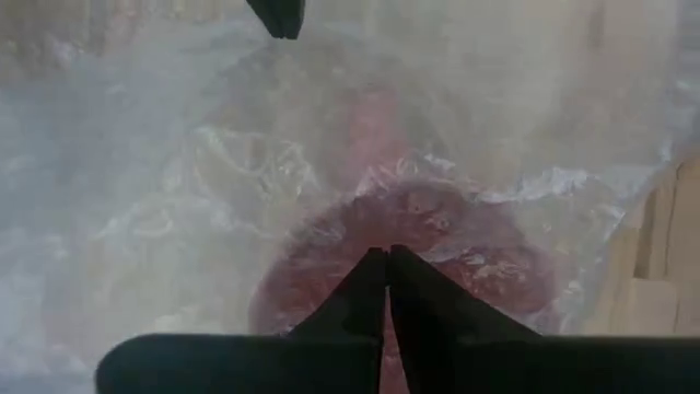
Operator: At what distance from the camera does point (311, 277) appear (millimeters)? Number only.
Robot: 188
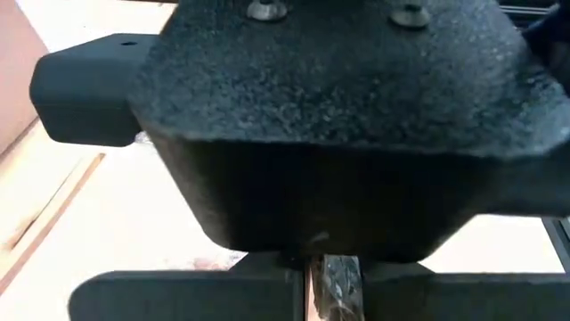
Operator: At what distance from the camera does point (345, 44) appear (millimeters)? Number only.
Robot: 50
